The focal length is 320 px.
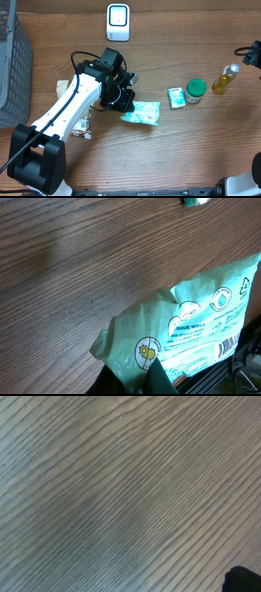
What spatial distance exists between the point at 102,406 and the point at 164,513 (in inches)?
5.45

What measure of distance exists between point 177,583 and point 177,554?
0.032m

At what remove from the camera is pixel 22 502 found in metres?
0.317

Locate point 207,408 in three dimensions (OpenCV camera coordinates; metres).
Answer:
(0.089, -0.102, 0.390)

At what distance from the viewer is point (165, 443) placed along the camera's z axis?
1.223 feet

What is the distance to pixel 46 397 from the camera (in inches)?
12.66

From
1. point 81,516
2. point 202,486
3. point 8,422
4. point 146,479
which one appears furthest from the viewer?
point 202,486

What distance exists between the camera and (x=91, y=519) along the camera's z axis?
1.127 feet

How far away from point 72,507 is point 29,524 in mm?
48

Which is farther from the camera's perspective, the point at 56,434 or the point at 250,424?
the point at 250,424

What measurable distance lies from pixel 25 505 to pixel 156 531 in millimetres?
147

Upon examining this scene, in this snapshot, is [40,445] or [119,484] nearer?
[40,445]

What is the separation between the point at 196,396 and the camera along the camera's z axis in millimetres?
385

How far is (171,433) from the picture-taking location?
0.375 m

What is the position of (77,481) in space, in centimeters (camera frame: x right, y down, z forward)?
(-5.7, -1.4, 33.7)

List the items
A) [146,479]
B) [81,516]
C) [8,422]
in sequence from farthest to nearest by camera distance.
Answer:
[146,479], [81,516], [8,422]

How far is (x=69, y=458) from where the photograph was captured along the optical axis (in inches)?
13.10

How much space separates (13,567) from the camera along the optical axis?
31.6cm

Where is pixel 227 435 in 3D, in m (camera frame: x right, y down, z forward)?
(0.113, -0.070, 0.401)

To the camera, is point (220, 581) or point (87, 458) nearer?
point (87, 458)

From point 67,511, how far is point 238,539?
0.208 meters

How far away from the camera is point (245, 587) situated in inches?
3.67

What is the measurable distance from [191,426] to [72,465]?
14.8 centimetres
